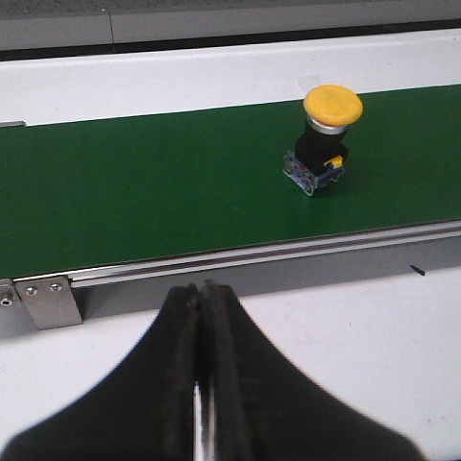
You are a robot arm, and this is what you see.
[INFO] the yellow button at (x=331, y=105) measured width: 3.7 cm.
[INFO] the yellow button at (x=331, y=105) depth (from camera): 31.0 cm.
